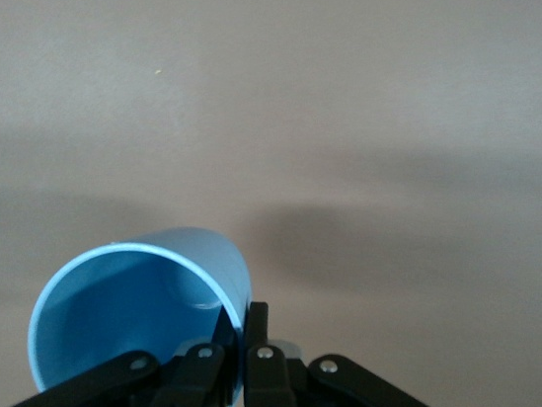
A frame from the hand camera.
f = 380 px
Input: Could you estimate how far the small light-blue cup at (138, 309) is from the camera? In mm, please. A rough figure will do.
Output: 185 mm
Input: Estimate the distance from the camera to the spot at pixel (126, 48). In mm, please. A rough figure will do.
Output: 312 mm
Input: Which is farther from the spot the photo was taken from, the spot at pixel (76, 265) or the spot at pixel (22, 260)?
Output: the spot at pixel (22, 260)
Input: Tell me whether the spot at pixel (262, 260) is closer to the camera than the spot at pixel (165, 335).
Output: no
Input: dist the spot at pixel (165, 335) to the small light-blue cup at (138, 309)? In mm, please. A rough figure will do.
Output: 20 mm
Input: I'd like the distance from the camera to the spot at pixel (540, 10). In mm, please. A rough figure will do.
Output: 305 mm
